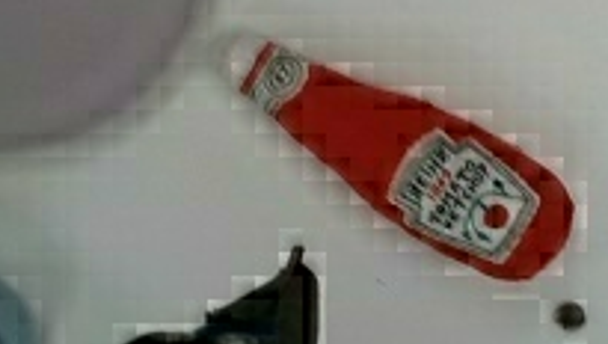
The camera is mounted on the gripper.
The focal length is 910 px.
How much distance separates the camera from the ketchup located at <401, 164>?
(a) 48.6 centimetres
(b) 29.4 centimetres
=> a
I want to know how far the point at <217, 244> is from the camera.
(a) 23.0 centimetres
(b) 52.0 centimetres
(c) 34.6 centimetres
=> b
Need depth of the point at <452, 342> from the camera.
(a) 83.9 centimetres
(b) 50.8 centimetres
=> b
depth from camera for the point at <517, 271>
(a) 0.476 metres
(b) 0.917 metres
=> a
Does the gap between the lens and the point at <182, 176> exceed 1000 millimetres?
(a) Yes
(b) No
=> b
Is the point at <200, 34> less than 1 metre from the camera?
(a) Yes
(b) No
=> a
